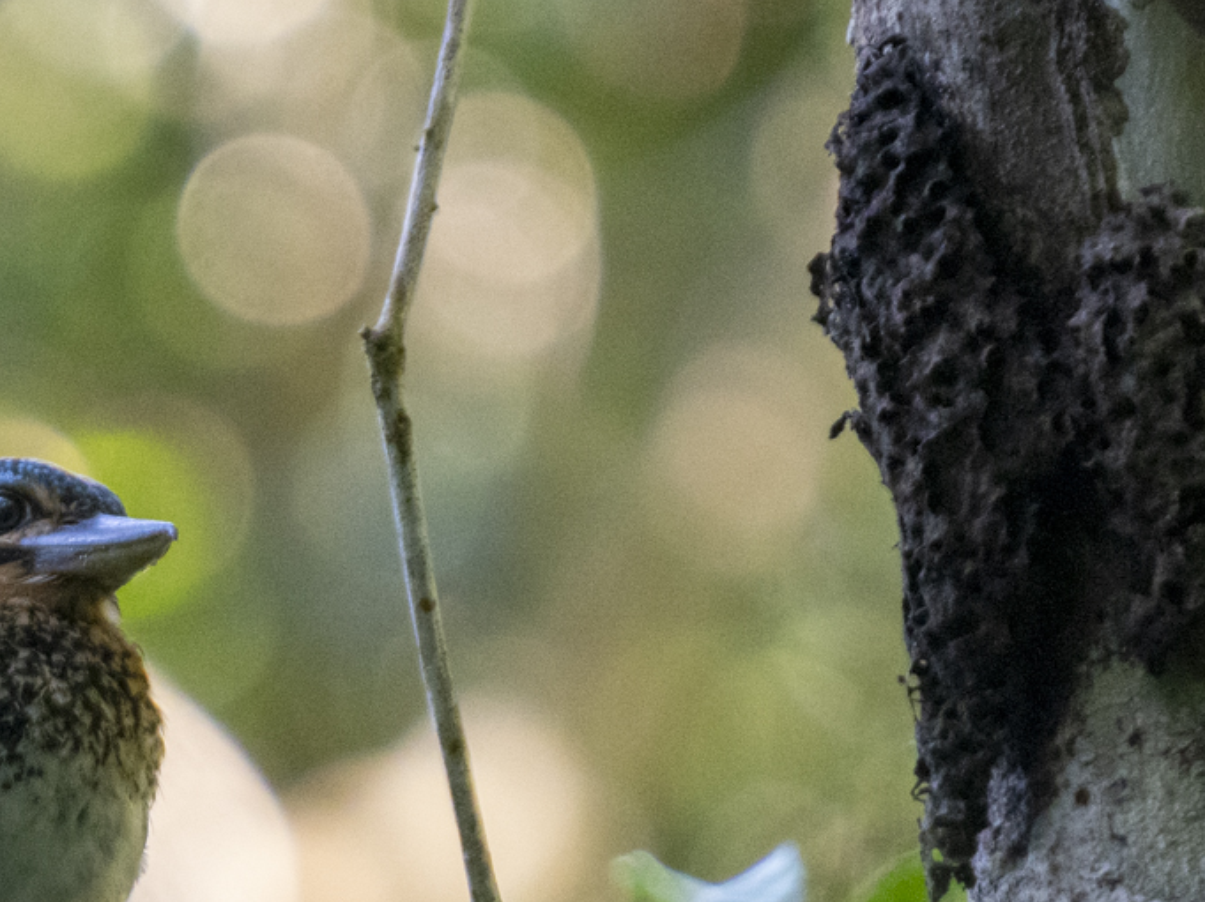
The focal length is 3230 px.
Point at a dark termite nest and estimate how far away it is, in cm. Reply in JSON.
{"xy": [1032, 444], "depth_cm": 74.9}
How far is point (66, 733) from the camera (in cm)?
118.8
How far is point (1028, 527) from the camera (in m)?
0.751
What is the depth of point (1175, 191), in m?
0.742
